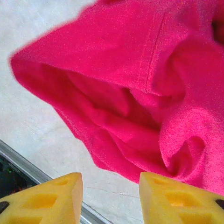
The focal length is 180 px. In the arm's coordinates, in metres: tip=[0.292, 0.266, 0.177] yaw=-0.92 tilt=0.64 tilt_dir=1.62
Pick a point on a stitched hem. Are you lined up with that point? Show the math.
Stitched hem: at (151, 56)
Spot straight below the gripper: (154, 145)
Gap right in the picture: about 0.003 m
Gap up in the picture: about 0.070 m
Picture right, in the arm's axes = (cos(yaw), sin(yaw)) = (cos(-0.92), sin(-0.92)) = (0.606, -0.796)
Picture up, in the arm's axes = (-sin(yaw), cos(yaw)) = (0.796, 0.606)
Move = gap right * picture right + gap up * picture up = 0.003 * (0.606, -0.796) + 0.070 * (0.796, 0.606) = (0.058, 0.040) m
New position = tip + move = (0.292, 0.266) + (0.058, 0.040) = (0.350, 0.306) m
Length of the move = sqrt(0.058^2 + 0.040^2) = 0.070 m
Lined up (within 0.02 m)? 0.070 >= 0.02, so no
